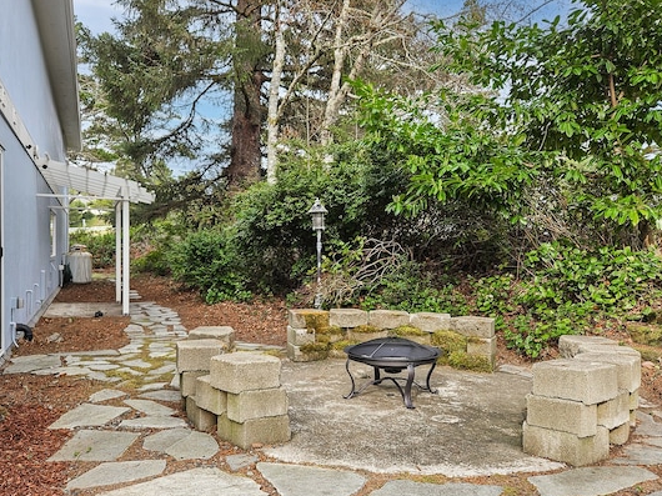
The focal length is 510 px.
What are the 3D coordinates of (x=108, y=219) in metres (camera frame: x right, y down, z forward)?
(-8.41, -1.08, 19.07)

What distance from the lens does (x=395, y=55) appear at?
1240 cm

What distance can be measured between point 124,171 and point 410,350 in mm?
19233

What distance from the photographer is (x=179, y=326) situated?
7.96 m

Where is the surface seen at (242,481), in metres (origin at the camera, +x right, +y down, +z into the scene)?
(-0.45, 1.20, 2.57)

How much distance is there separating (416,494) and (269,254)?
7543 millimetres

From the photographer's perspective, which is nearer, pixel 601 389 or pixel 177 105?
pixel 601 389

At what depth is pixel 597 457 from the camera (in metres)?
2.98

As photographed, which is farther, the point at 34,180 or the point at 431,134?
the point at 34,180

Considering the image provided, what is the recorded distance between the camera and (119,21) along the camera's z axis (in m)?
12.9

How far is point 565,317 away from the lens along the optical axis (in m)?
5.69

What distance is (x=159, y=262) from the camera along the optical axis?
16290 mm

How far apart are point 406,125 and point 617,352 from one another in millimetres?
3664

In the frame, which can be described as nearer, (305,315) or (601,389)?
(601,389)

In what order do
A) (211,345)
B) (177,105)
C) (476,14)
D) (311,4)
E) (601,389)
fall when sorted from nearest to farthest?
(601,389)
(211,345)
(476,14)
(311,4)
(177,105)

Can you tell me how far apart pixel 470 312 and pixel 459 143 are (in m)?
2.14

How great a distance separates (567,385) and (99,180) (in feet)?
26.8

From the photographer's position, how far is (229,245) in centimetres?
1044

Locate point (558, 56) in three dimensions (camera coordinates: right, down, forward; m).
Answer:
(2.57, -2.15, 5.99)

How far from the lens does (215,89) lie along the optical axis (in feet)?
45.2

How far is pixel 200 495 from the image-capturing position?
7.88ft

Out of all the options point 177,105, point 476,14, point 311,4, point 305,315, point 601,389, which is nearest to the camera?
point 601,389

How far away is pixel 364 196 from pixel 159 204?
814 cm
